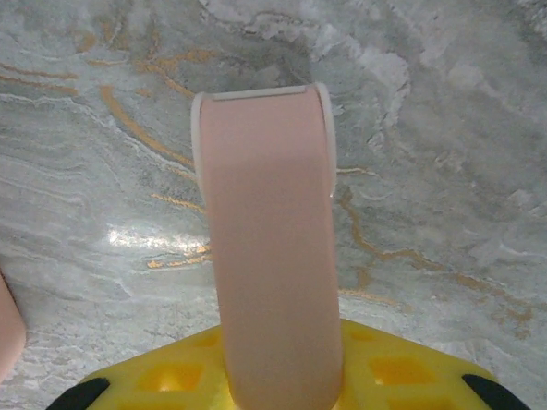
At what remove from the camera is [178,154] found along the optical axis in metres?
0.095

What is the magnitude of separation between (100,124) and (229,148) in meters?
0.049

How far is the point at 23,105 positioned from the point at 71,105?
13mm

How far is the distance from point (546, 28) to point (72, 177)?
12.3 cm

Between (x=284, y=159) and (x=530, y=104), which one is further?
(x=530, y=104)

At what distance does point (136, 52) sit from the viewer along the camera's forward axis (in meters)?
0.087

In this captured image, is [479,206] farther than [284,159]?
Yes

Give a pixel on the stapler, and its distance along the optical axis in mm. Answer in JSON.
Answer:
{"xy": [267, 238], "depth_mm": 65}

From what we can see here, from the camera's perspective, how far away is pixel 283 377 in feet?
0.226

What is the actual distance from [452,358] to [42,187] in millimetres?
109

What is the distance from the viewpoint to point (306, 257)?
6.5 cm

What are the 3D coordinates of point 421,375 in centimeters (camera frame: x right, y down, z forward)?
(2.8, 3.3, 6.8)

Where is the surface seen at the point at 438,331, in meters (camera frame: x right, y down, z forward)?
(0.052, 0.040, 0.112)

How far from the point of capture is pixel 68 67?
8.9 centimetres

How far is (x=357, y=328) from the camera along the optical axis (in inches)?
3.31

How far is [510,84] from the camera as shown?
8.5 cm

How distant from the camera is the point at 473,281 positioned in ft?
0.343
